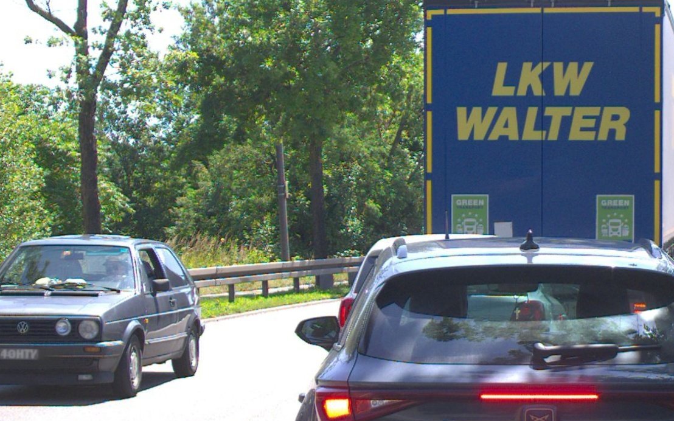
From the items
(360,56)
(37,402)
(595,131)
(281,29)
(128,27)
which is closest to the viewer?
(37,402)

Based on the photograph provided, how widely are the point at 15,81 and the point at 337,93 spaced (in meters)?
6.51

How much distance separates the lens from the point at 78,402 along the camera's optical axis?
17.8 meters

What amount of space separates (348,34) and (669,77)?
19.9 metres

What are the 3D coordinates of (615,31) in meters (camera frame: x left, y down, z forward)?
(-2.95, -1.89, 22.07)

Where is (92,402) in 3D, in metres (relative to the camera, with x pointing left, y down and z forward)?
(2.09, 1.63, 17.83)

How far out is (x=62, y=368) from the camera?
1855 centimetres

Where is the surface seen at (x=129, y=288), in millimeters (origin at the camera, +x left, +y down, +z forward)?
(1919, 712, 19363)

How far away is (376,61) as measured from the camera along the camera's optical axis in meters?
44.0

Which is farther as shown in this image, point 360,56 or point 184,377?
point 360,56

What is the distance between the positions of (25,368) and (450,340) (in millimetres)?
12211

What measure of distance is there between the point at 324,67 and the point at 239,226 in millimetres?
17206

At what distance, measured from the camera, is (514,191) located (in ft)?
73.1

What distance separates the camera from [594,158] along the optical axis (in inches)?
871

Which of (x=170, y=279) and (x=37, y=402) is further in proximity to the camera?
(x=170, y=279)

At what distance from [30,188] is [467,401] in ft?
116

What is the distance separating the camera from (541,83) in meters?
22.2

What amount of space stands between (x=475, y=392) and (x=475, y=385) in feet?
0.15

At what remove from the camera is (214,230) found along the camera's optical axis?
193 ft

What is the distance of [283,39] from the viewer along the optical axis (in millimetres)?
41220

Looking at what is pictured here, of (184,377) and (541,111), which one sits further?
(541,111)

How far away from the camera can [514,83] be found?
22298 millimetres

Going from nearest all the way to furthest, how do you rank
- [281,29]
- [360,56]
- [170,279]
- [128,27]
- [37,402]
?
[37,402] < [170,279] < [128,27] < [281,29] < [360,56]
